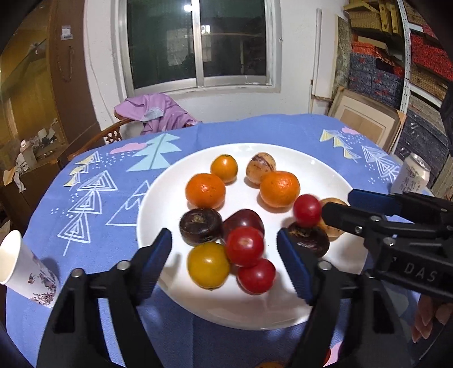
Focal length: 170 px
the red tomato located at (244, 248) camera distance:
11.3 cm
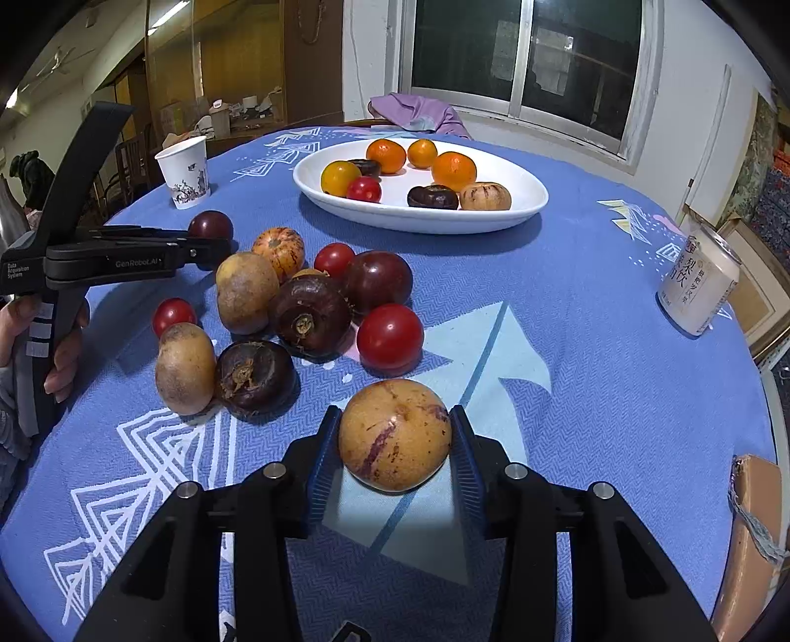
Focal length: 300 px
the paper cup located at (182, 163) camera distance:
24.9 cm
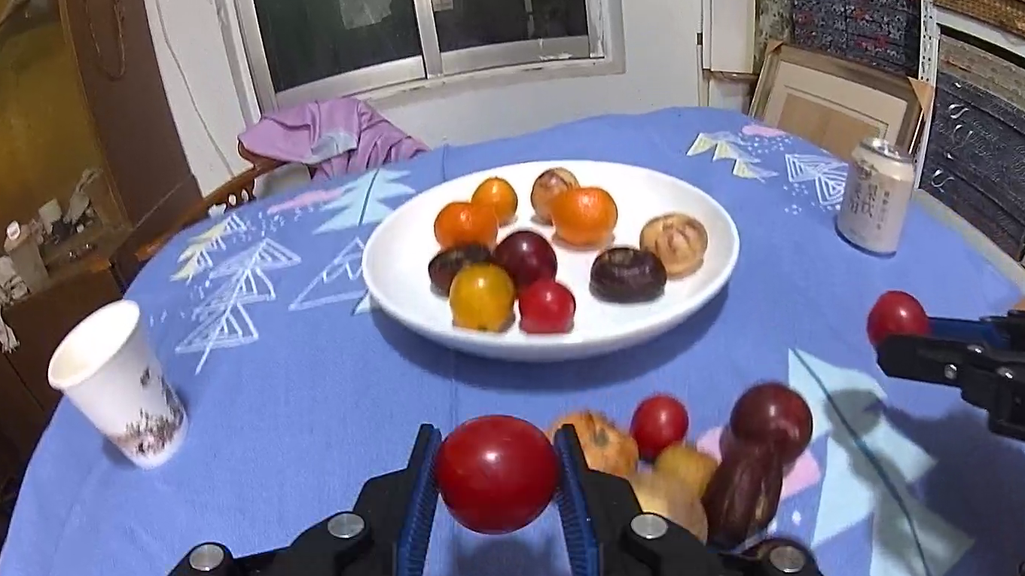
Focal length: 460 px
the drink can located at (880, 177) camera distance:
25.9 cm
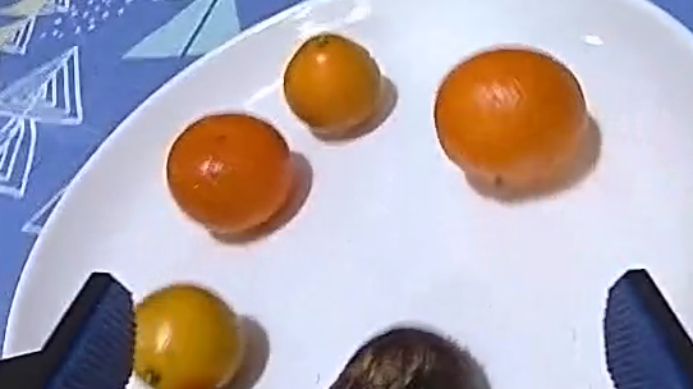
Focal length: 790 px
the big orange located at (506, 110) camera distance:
23.6 cm
